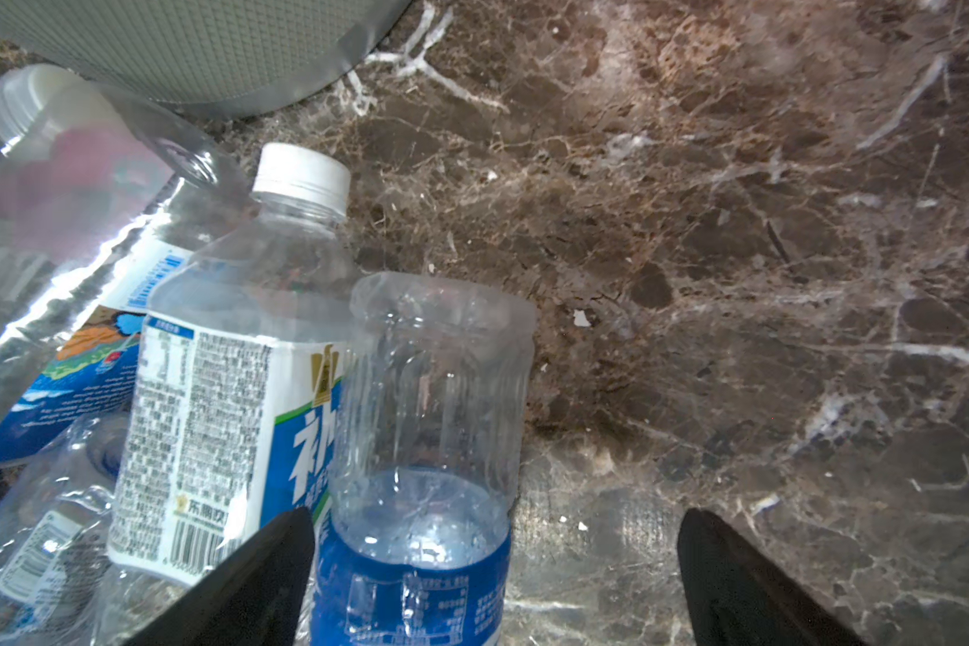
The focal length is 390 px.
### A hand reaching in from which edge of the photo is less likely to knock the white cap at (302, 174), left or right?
right

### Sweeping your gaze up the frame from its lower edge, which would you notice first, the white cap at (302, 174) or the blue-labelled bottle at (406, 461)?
the blue-labelled bottle

